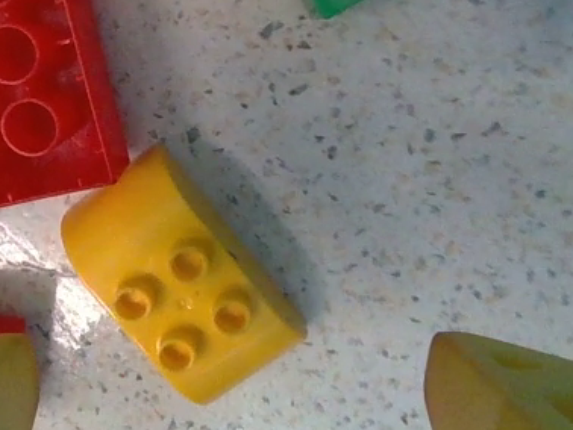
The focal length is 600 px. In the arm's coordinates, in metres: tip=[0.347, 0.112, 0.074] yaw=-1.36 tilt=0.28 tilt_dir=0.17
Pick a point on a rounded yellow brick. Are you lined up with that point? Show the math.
Rounded yellow brick: at (184, 277)
Spot straight below the gripper: (226, 260)
Gap right in the picture ≈ -0.010 m
Gap up in the picture ≈ -0.003 m
Picture right, in the arm's axes = (cos(yaw), sin(yaw)) = (cos(-1.36), sin(-1.36)) = (0.209, -0.978)
Picture up, in the arm's axes = (-sin(yaw), cos(yaw)) = (0.978, 0.209)
Move = gap right × picture right + gap up × picture up = -0.010 × (0.209, -0.978) + (-0.003) × (0.978, 0.209) = (-0.005, 0.009) m
Target = tip + move = (0.347, 0.112) + (-0.005, 0.009) = (0.342, 0.121) m
Distance to move = √((-0.005)² + 0.009²) = 0.010 m
Lined up (within 0.02 m)? 0.010 < 0.02, so yes
